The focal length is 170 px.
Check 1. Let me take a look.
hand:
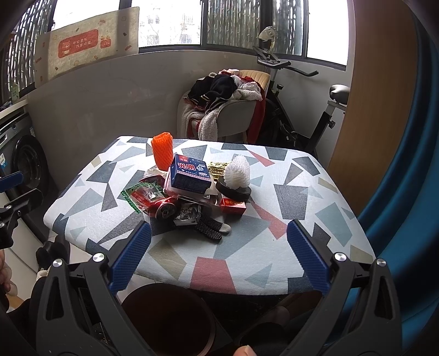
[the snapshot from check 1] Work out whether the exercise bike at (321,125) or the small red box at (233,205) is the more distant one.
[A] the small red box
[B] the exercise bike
[B]
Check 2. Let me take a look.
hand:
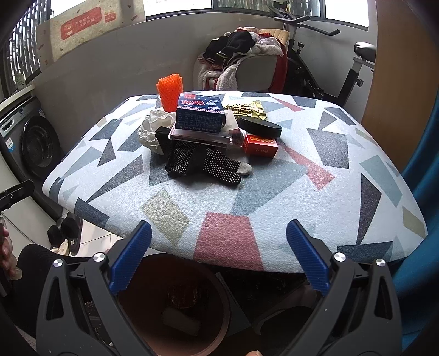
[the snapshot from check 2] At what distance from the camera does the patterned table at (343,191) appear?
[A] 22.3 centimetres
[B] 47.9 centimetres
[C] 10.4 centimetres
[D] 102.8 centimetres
[A]
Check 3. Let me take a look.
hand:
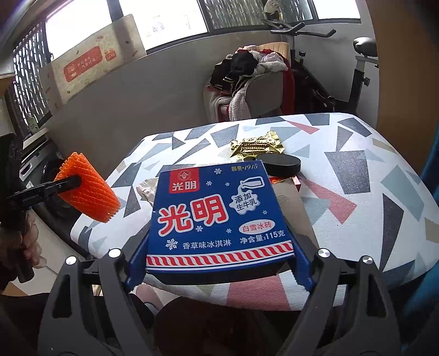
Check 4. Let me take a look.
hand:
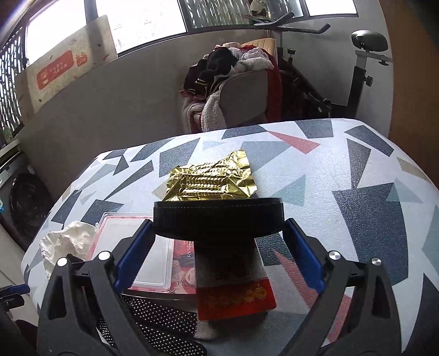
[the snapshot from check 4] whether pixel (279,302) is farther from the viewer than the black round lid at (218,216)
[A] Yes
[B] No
[A]
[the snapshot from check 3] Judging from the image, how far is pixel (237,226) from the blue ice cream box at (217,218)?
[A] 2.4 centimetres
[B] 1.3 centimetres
[B]
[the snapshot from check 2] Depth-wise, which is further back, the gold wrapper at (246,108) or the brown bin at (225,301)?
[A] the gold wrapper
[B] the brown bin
[A]
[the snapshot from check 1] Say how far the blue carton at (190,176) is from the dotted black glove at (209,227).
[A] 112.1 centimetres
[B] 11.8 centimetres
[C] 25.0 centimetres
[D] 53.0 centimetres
[B]
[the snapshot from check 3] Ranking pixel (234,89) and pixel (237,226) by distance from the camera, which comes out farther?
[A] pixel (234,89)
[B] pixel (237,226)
[A]
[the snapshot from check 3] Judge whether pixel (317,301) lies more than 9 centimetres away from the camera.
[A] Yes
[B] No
[B]
